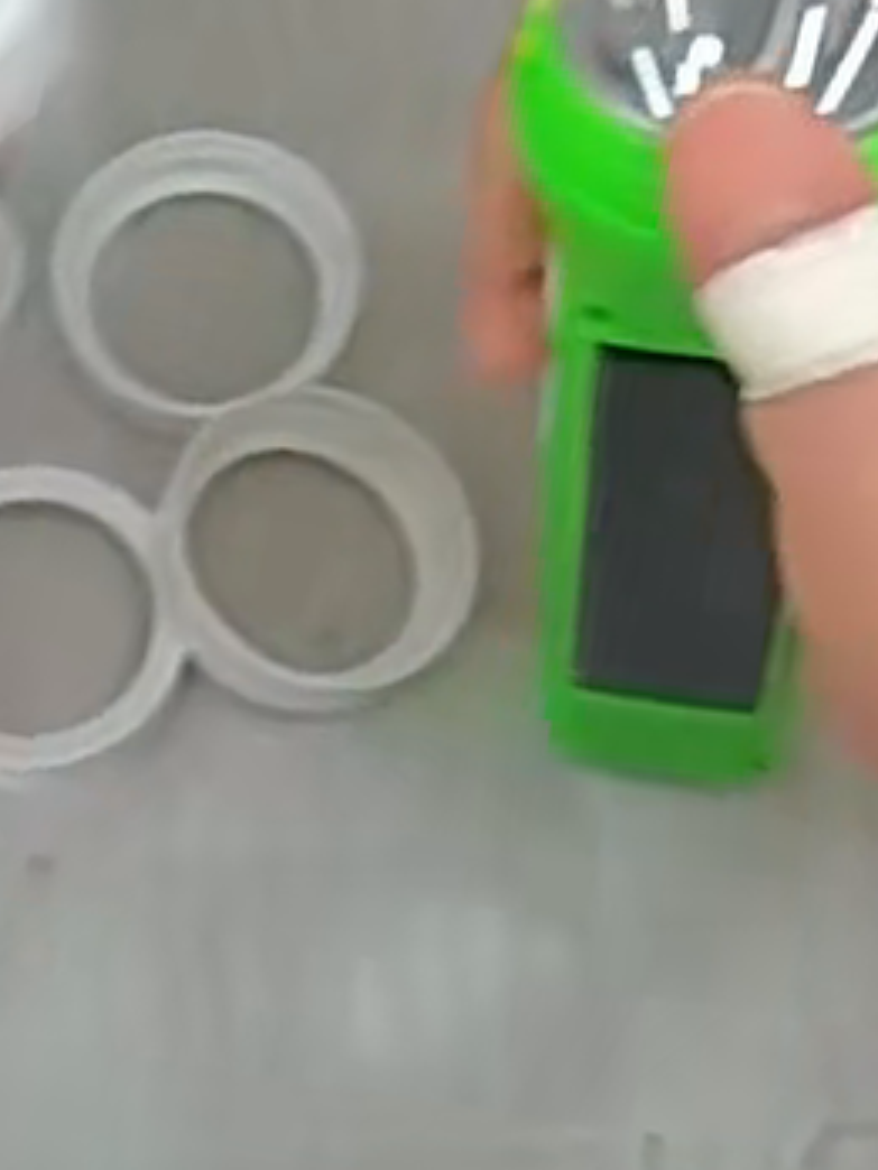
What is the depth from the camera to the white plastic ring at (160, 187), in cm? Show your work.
Edge pixels: (47, 277), (364, 277)
True size across the line of sight ≈ 5.6 cm
Size in pixels = 364 − 47 = 317 px
Focal length ≈ 2440 px
Distance = focal length × true size ÷ size in pixels = 2440 × 5.6 ÷ 317 = 43.1 cm
